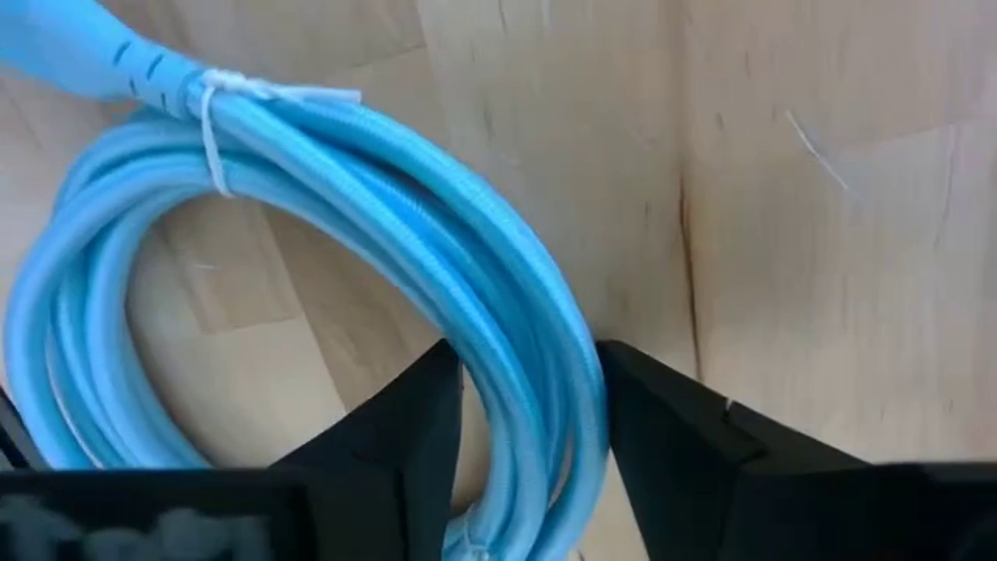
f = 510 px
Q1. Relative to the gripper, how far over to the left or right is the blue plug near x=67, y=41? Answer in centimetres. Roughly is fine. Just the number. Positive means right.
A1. -8

